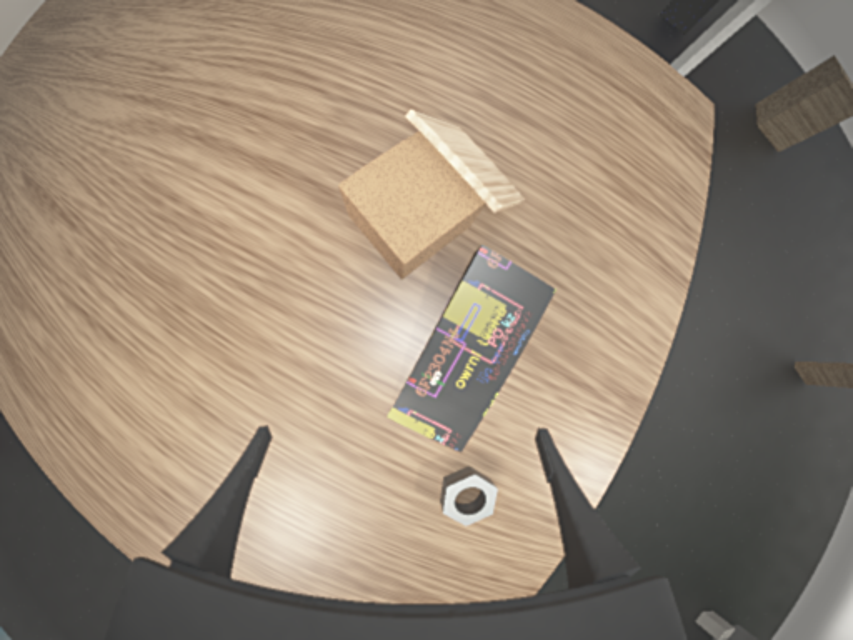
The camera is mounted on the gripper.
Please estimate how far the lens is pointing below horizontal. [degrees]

84°

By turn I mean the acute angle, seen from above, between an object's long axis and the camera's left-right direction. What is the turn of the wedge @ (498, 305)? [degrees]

62°

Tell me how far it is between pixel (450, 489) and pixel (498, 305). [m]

0.114 m

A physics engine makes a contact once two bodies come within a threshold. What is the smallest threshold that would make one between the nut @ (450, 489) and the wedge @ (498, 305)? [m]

0.011 m

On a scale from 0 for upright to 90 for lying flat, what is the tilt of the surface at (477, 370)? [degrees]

80°

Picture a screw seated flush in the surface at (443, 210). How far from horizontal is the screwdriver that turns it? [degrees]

90°

